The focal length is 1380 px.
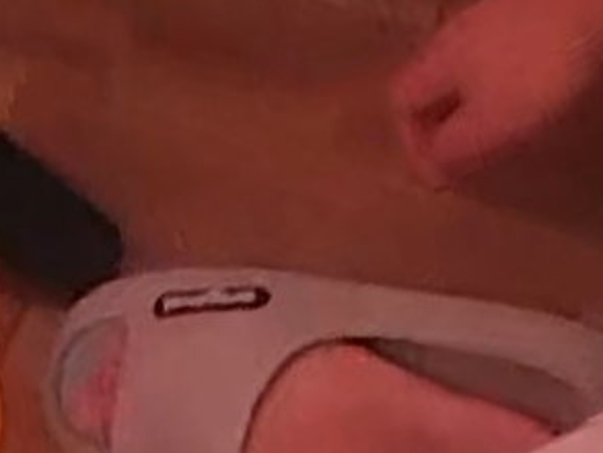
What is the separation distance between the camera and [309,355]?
598 mm

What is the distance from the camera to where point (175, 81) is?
2.537 ft

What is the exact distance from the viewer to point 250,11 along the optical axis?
2.583 ft

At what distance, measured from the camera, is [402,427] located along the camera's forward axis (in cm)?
57.4

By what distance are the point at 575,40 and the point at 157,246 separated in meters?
0.28

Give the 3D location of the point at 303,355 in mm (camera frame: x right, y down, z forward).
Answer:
(1, 56, 598)

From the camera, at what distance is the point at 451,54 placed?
579mm

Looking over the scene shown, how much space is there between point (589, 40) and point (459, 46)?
5.6cm

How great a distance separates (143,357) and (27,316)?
119mm

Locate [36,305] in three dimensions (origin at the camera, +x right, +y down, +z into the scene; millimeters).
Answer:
(-139, 41, 719)

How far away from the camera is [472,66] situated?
22.82 inches

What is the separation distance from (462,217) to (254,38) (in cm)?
15.9

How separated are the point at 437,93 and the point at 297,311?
111 mm

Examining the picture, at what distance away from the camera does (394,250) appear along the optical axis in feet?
2.42

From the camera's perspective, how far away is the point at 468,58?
579 millimetres

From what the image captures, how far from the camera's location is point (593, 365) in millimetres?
582

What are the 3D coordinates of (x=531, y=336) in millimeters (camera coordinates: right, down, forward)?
(97, 47, 593)
